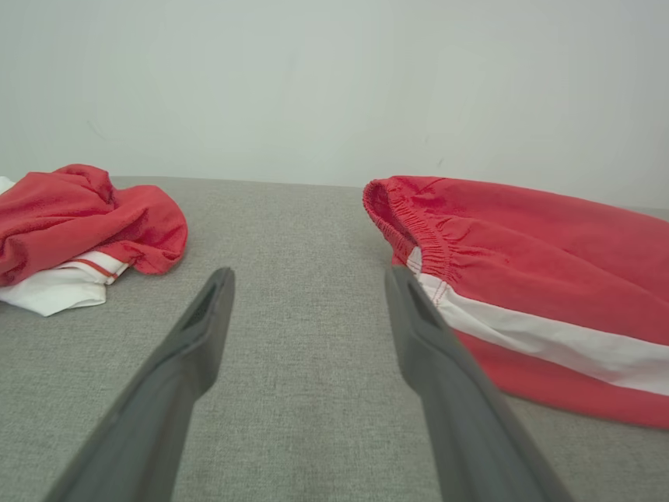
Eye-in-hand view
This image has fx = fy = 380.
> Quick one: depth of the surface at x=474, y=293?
235 mm
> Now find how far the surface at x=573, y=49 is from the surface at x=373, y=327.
617 mm
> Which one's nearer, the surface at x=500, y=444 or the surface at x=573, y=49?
The surface at x=500, y=444
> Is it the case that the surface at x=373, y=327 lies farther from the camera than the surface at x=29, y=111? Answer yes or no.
No
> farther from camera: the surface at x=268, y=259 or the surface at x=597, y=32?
The surface at x=597, y=32
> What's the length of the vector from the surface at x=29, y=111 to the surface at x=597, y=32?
914 mm
